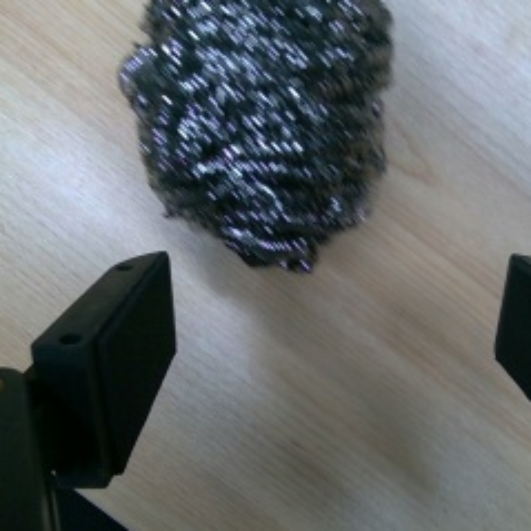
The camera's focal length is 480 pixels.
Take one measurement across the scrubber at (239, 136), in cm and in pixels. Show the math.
True size ~ 4.7 cm
Opposite edges: (138, 136), (383, 136)
Size in the image = 383 - 138 = 245 px
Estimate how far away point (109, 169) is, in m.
0.133
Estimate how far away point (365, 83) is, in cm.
8.7
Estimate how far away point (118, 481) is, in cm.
14.3
